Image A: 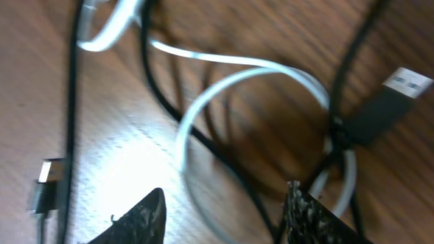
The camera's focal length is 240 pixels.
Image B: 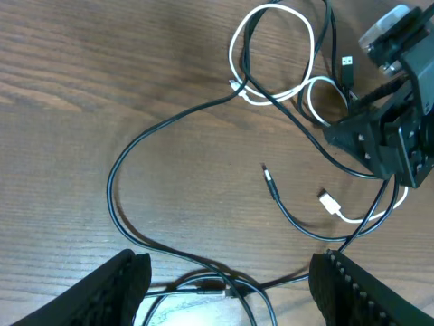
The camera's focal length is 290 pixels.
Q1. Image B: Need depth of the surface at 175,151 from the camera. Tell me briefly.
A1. The surface at 175,151 sits about 0.314 m away.

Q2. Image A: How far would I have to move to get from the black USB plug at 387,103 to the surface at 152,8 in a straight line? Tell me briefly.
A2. I'd say 0.126 m.

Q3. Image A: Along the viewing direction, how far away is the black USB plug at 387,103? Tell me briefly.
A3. Somewhere near 0.112 m.

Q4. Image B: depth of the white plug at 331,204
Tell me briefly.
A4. Estimated at 0.344 m.

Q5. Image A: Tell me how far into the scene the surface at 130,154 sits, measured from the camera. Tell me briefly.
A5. About 0.134 m from the camera.

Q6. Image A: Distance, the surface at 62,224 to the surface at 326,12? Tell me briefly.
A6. Close to 0.189 m.

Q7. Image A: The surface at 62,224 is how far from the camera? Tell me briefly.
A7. It's 0.144 m away.

